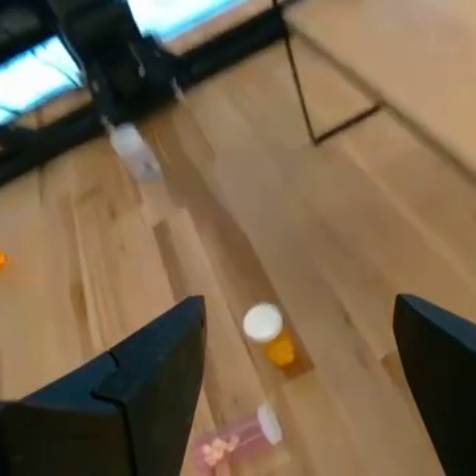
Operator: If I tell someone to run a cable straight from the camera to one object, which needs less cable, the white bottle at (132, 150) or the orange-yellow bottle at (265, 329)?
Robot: the orange-yellow bottle
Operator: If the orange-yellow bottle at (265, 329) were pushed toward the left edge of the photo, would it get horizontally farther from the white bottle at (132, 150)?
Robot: no
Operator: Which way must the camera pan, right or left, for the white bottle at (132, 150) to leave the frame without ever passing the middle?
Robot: right
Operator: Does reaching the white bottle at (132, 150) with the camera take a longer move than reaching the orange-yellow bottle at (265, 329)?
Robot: yes
